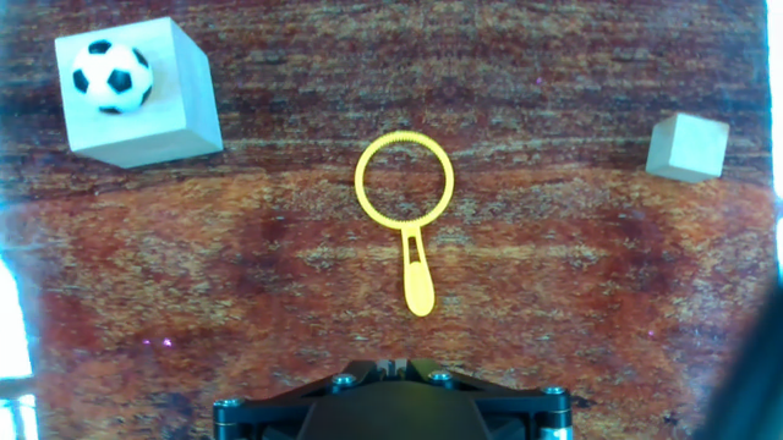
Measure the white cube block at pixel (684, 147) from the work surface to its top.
32 millimetres.
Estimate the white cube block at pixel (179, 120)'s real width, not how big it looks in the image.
81 millimetres.
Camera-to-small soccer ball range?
248 millimetres.
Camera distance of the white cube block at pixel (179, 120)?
278 millimetres.
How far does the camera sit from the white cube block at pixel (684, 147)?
307 millimetres.
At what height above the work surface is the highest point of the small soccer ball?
93 millimetres.
